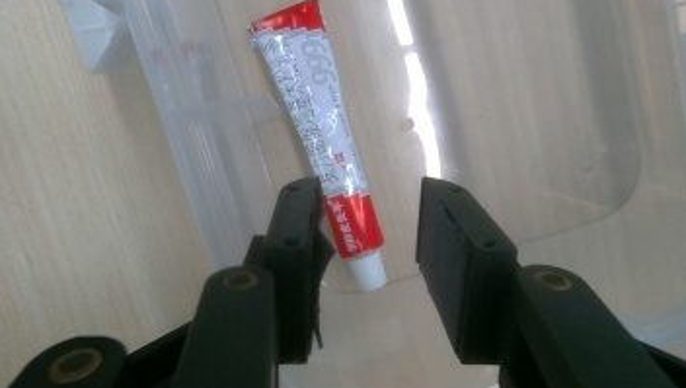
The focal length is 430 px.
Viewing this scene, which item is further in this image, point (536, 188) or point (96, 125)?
point (536, 188)

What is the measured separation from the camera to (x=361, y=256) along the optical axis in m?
0.19

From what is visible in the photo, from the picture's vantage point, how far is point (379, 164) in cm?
20.3

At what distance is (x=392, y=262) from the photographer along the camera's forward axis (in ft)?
0.69

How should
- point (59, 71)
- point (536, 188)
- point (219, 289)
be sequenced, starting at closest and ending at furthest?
point (219, 289)
point (59, 71)
point (536, 188)

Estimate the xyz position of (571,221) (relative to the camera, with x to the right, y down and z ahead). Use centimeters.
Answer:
(11.5, 1.4, 21.6)

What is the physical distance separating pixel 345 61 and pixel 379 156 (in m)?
0.05

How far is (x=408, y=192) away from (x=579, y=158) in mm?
86

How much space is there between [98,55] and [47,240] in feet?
0.36

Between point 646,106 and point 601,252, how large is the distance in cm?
7.5

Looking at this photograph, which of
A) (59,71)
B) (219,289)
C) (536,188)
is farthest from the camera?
(536,188)

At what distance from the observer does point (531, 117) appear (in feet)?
0.67

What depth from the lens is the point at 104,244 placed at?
19.9 cm

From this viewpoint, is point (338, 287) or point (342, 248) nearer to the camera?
point (342, 248)

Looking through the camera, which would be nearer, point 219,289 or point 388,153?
point 219,289

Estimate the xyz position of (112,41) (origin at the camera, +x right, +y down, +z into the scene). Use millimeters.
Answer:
(-68, -45, 121)

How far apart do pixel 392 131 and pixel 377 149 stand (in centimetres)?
1.1

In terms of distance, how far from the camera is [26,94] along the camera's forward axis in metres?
0.19

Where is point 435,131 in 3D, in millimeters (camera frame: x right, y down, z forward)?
(44, -30, 202)

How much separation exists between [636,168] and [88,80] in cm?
26.5

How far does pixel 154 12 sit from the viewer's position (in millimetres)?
183

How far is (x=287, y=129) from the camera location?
0.20 meters

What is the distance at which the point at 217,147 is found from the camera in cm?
19.5
